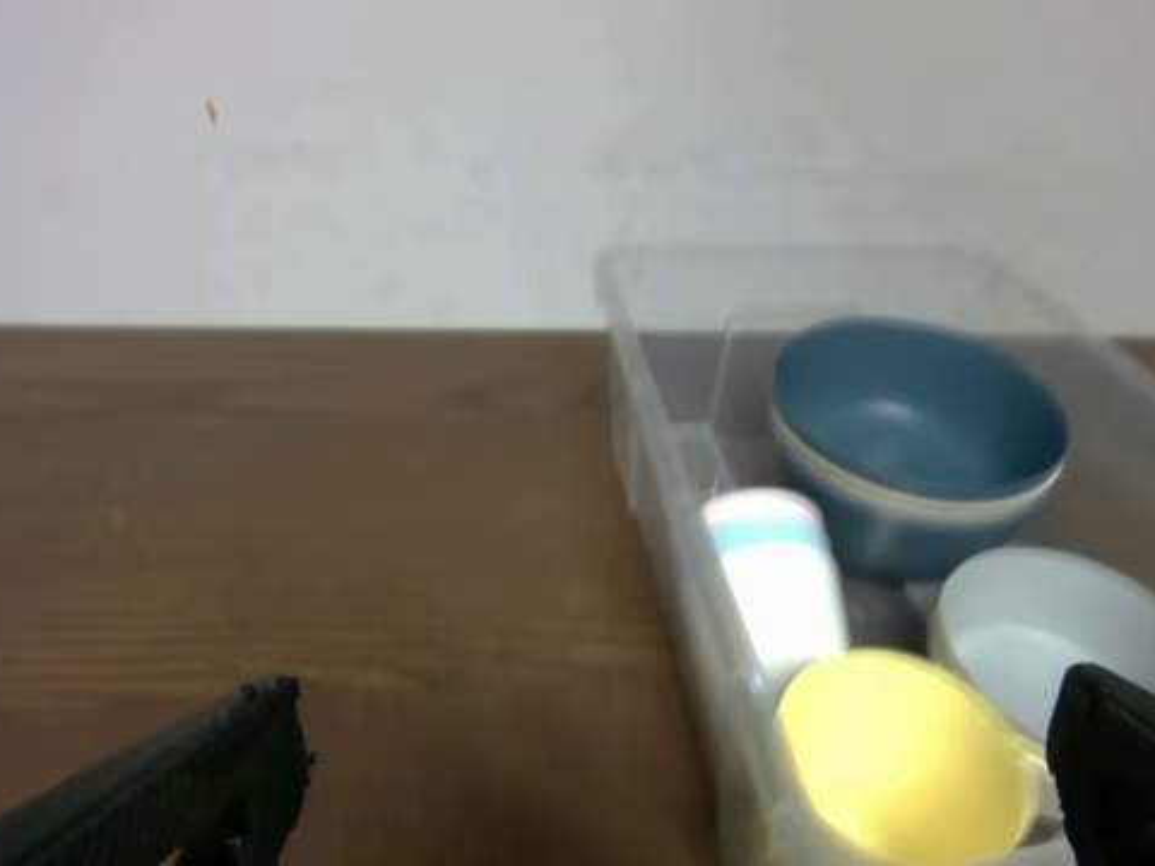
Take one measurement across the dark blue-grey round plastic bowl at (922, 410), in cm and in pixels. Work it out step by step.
Real size ≈ 16.0 cm
Opposite edges: (776, 373), (1068, 446)
Apparent size = √((1068 - 776)² + (446 - 373)²) = 301 px
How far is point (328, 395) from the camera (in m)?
0.55
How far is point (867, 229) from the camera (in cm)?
65.3
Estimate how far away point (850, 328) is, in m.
0.49
